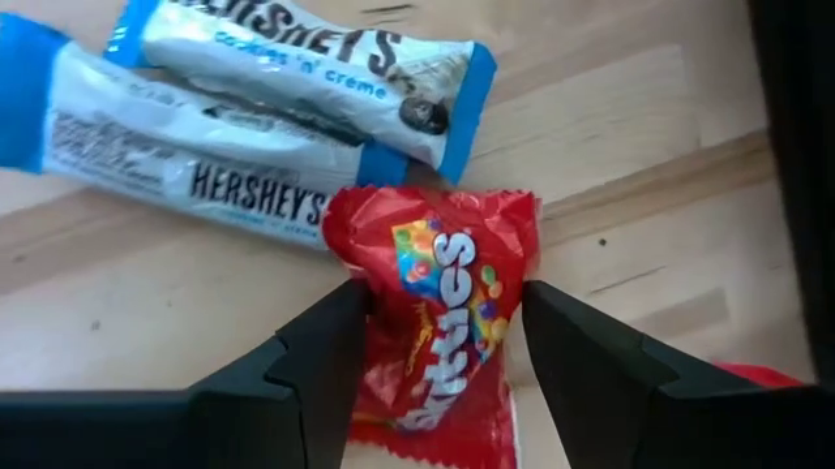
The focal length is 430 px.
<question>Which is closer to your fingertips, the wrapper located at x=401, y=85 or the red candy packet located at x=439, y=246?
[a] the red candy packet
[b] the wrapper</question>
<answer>a</answer>
